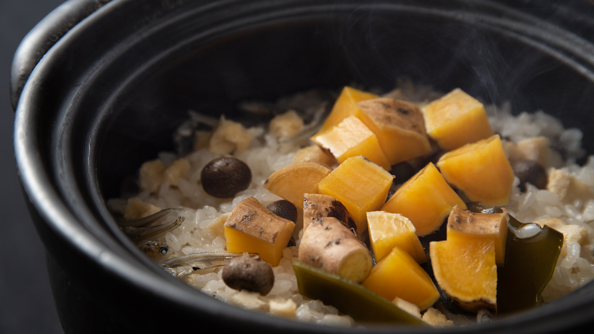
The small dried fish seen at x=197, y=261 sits 8 inches from the camera.
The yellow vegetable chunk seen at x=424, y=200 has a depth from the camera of 9 inches.
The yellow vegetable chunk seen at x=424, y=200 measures 1 inch across.
